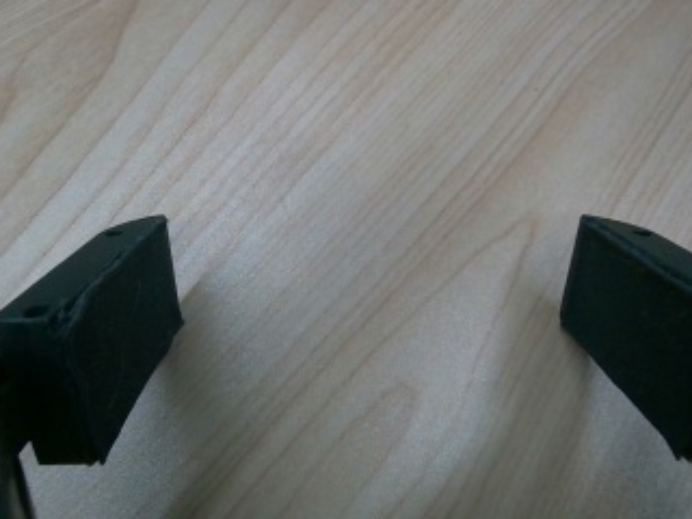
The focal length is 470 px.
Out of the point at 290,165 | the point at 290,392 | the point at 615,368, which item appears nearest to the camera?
the point at 615,368

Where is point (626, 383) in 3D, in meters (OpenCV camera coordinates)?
(0.051, 0.023, 0.086)

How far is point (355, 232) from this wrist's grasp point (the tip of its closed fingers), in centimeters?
2.1

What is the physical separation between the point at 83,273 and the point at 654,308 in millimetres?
92

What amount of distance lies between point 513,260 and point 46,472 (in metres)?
0.12

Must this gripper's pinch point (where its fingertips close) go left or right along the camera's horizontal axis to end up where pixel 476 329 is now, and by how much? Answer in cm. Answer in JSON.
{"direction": "right", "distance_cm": 3.0}

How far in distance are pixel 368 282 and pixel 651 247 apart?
0.209ft

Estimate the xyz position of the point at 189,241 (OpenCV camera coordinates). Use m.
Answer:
(-0.042, -0.005, 0.126)

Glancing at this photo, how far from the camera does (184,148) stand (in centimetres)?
13.6

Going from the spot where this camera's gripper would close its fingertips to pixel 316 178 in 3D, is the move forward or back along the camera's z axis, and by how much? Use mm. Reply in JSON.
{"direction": "forward", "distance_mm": 27}

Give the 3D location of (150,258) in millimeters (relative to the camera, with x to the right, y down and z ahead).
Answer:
(-37, 0, 88)

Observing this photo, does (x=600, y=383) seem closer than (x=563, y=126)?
Yes

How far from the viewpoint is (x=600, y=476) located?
10.8 centimetres

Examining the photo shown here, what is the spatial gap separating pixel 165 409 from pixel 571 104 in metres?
0.15

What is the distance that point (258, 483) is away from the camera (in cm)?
10.5

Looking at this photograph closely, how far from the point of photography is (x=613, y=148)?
0.14 metres

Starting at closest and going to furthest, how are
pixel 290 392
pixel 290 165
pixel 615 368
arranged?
pixel 615 368 → pixel 290 392 → pixel 290 165

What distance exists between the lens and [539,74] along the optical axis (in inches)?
5.99

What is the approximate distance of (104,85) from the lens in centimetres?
14.3

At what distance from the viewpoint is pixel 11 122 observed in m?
0.14

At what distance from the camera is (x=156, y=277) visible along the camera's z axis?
90 millimetres

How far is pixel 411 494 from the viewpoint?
0.10 metres

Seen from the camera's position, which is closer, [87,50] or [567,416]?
[567,416]

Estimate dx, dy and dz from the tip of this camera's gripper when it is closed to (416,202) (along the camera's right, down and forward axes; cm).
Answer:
(1.6, -1.2, 2.6)

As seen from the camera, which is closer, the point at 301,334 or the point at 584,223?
the point at 584,223

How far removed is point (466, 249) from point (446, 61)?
2.60 inches

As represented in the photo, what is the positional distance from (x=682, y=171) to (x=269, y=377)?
134 mm
